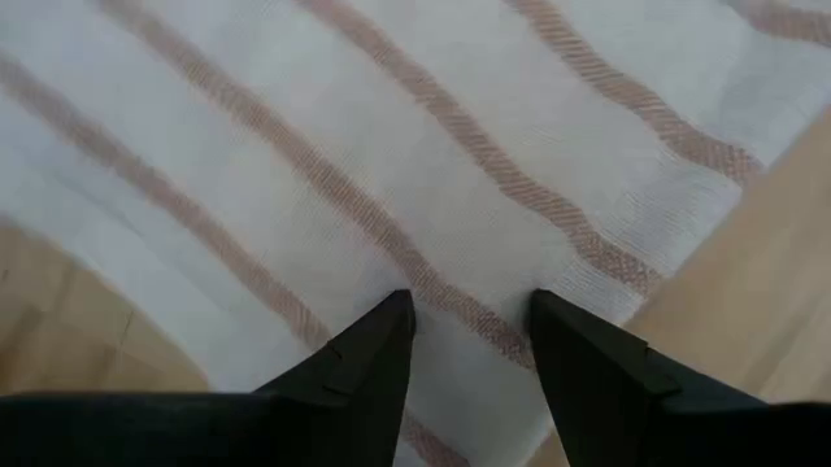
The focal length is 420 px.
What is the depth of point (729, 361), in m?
0.112
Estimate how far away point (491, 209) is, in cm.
11.0
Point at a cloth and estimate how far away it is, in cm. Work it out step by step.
Position in the image: (287, 157)
Edge pixels: (40, 232), (709, 232)
Apparent size = 709 - 40 = 669 px
Real size: about 18.1 cm
Depth = focal length * real size / apparent size = 420 * 18.1 / 669 = 11.4 cm
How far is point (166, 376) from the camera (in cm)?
11.7
